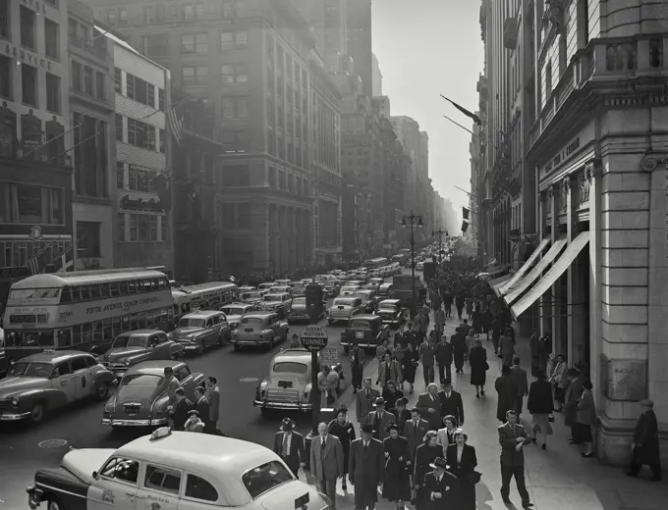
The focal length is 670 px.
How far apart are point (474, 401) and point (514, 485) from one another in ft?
22.1

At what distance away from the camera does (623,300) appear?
1327 cm

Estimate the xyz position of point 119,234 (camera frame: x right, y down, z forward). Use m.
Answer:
(-17.11, -1.61, 53.28)

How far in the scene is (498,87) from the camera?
58750 mm

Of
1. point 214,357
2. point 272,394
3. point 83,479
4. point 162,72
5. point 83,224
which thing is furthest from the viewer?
point 162,72

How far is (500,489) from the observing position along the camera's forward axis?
1181 cm

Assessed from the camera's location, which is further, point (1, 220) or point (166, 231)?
point (166, 231)

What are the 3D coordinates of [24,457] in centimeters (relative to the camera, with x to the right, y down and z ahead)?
(-662, 433, 1427)

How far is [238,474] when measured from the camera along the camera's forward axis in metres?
8.41

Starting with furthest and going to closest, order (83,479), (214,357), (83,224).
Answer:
(83,224)
(214,357)
(83,479)

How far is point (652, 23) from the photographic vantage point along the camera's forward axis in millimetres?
13219

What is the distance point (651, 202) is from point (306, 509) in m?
9.02

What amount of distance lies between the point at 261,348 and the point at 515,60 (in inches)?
892

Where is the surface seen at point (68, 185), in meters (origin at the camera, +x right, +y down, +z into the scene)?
(-18.05, -4.71, 45.41)

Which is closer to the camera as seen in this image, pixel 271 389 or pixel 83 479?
pixel 83 479

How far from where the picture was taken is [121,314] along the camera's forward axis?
92.9 feet

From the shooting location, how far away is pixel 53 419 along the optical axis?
57.7ft

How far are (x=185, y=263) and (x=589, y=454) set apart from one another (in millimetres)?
60738

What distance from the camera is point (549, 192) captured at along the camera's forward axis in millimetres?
23156

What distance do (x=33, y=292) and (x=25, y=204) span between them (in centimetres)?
1952

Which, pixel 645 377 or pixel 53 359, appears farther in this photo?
pixel 53 359

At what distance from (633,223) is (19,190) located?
37.3m

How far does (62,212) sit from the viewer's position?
4497 centimetres
